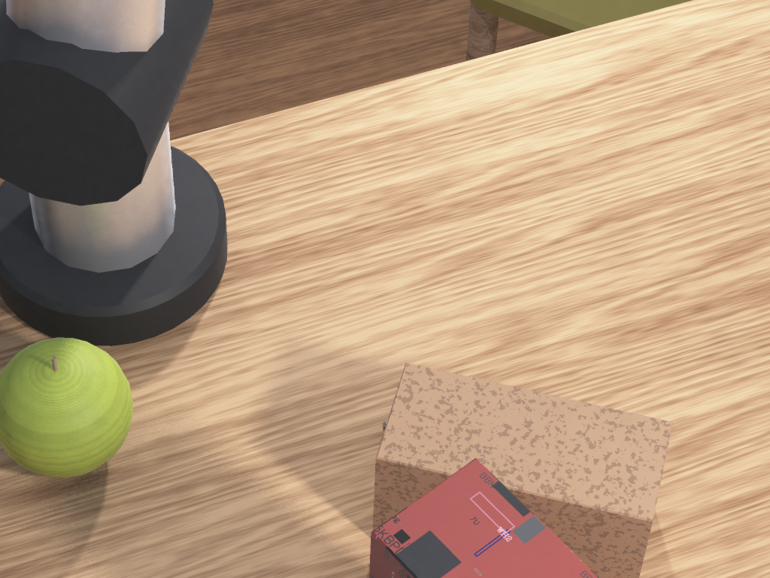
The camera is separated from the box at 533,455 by 1032 mm.
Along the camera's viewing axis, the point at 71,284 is 1147 mm out.
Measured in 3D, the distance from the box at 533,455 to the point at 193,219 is 266 mm.
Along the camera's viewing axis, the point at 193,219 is 1178 mm out.
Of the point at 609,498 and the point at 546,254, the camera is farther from the point at 546,254.
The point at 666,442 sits 1039 mm from the camera.
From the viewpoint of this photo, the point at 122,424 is 1081 mm away.
